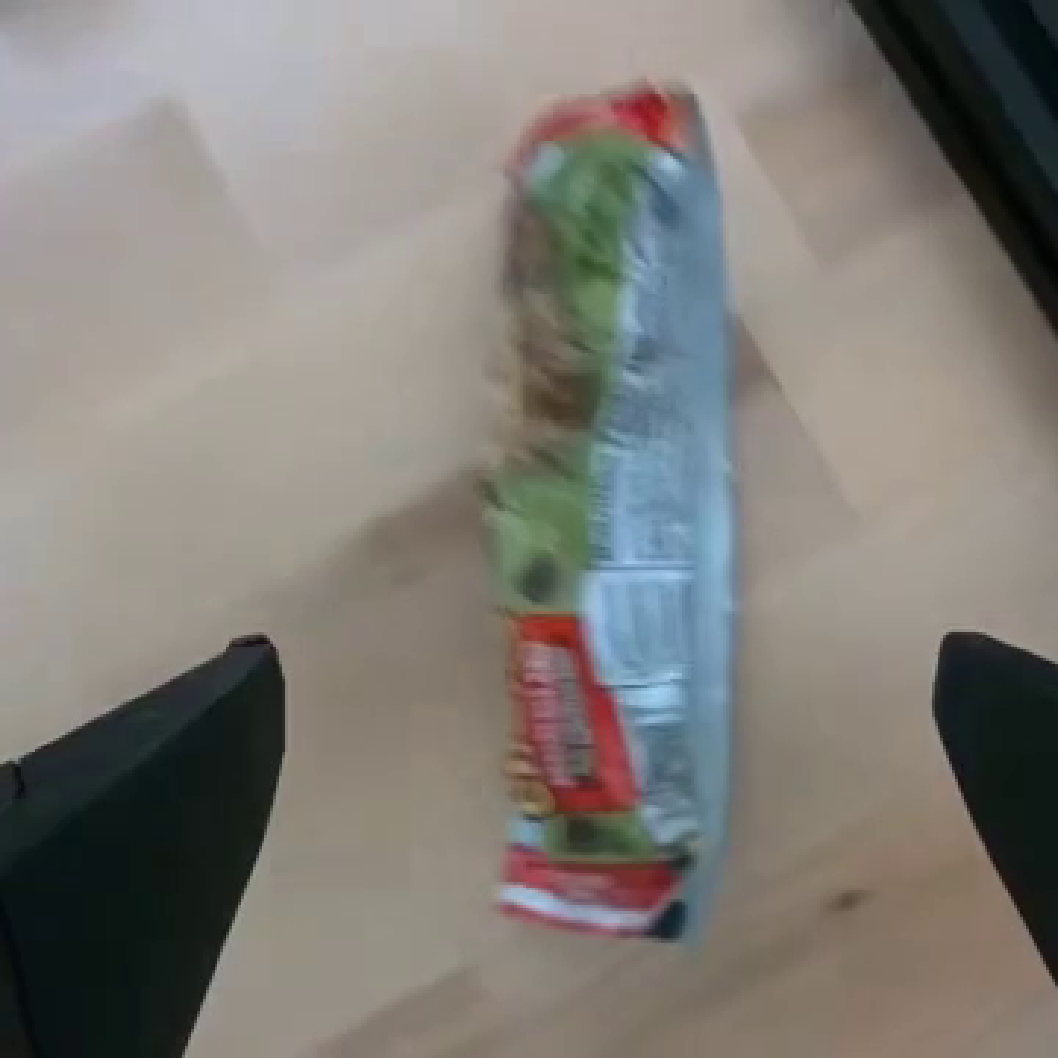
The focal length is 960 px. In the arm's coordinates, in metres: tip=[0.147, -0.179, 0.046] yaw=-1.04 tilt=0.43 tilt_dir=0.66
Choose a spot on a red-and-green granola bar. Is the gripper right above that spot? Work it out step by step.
Red-and-green granola bar: pixel (612, 674)
Where the gripper would land: (631, 658)
Gap right in the picture ≈ -0.004 m
Gap up in the picture ≈ -0.002 m
Picture right, in the arm's axes = (cos(yaw), sin(yaw)) = (cos(-1.04), sin(-1.04)) = (0.506, -0.862)
Picture up, in the arm's axes = (-sin(yaw), cos(yaw)) = (0.862, 0.506)
Move = gap right * picture right + gap up * picture up = -0.004 * (0.506, -0.862) + (-0.002) * (0.862, 0.506) = (-0.004, 0.002) m
Target = tip + move = (0.147, -0.179) + (-0.004, 0.002) = (0.143, -0.177) m
Distance to move = sqrt((-0.004)^2 + 0.002^2) = 0.004 m
Lined up (within 0.02 m)? 0.004 < 0.02, so yes
